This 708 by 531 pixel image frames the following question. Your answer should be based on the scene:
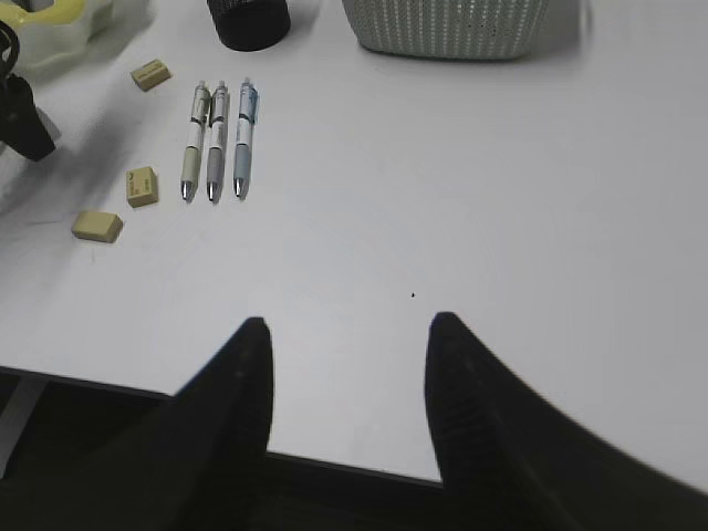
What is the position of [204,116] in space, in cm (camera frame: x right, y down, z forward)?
(-13.7, -11.6, 49.1)

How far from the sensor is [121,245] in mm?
420

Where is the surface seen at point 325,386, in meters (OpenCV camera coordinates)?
(-0.019, 0.089, 0.342)

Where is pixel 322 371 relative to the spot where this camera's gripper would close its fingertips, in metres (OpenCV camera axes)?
(-0.020, 0.055, 0.226)

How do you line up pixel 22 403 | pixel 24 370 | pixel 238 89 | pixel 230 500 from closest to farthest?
pixel 230 500, pixel 24 370, pixel 238 89, pixel 22 403

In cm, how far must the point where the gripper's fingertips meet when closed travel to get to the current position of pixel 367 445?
22.0

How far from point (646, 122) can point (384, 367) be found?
0.293 metres

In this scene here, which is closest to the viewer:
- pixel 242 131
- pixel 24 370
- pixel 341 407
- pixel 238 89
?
pixel 341 407

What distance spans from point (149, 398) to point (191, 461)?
1.041 ft

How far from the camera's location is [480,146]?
442 millimetres

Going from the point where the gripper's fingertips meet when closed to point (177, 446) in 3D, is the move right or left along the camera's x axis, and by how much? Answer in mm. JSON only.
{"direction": "left", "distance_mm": 22}

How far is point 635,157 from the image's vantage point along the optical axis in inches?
16.49

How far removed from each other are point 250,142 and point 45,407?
37.48 inches

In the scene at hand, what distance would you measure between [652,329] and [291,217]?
25.8 centimetres

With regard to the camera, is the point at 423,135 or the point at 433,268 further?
the point at 423,135

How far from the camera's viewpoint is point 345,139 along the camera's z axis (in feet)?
1.513

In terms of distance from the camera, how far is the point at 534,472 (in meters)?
0.066

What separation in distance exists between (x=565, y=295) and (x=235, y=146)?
0.963 ft

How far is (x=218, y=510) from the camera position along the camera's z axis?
7.5cm

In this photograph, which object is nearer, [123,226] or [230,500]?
[230,500]

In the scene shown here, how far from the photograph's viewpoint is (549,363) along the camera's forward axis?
336 mm

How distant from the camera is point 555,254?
378mm

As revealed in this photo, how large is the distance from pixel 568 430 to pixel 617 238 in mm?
341

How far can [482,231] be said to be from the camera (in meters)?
0.394

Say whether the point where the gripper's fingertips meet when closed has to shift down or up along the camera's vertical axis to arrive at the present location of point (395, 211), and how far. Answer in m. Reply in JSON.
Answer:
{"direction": "up", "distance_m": 0.051}

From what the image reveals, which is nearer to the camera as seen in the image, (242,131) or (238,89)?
(242,131)

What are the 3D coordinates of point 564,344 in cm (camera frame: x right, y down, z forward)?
(13.1, 6.2, 34.2)
